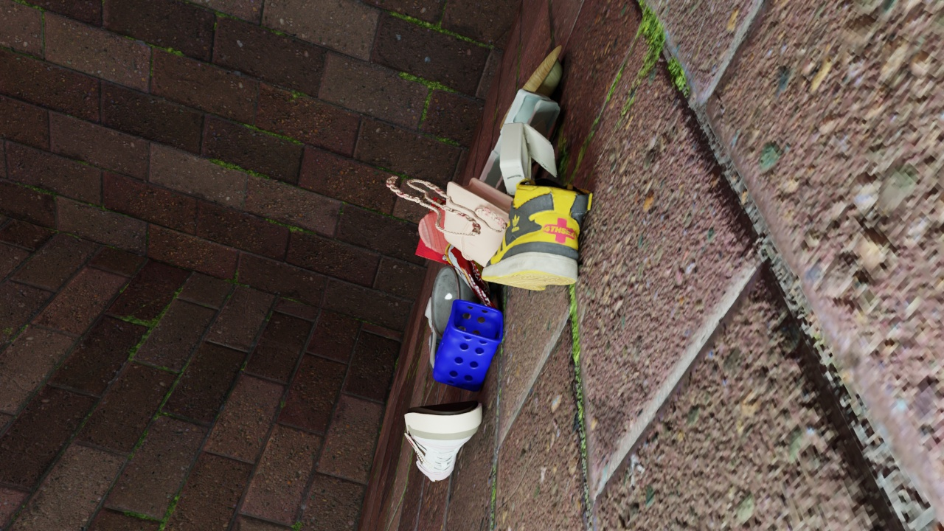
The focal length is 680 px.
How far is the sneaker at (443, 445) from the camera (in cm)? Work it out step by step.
Edge pixels: (440, 404), (440, 481)
Actual size across the line of sight ≈ 12.0 cm
Size in the image = 481 − 404 = 77 px
Depth = focal length × actual size / size in the image = 680 × 12.0 / 77 = 106.0 cm
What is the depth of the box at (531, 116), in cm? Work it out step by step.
Edge pixels: (550, 98), (510, 193)
Actual size across the line of sight ≈ 17.5 cm
Size in the image = √((550 − 510)² + (193 − 98)²) = 103 px
Depth = focal length × actual size / size in the image = 680 × 17.5 / 103 = 115.5 cm
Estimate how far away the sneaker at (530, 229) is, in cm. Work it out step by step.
Edge pixels: (547, 185), (526, 289)
Actual size across the line of sight ≈ 12.9 cm
Size in the image = √((547 − 526)² + (289 − 185)²) = 106 px
Depth = focal length × actual size / size in the image = 680 × 12.9 / 106 = 82.8 cm
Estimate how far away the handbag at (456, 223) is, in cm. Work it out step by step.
Edge pixels: (386, 181), (507, 225)
Actual size across the line of sight ≈ 18.7 cm
Size in the image = √((507 − 386)² + (225 − 181)²) = 129 px
Depth = focal length × actual size / size in the image = 680 × 18.7 / 129 = 98.6 cm
